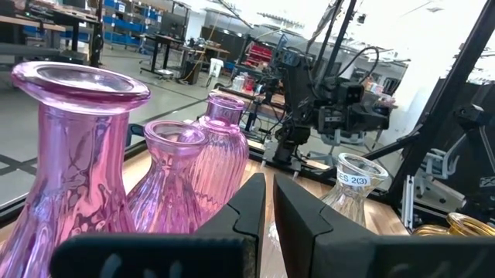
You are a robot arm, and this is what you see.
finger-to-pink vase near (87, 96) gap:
76 millimeters
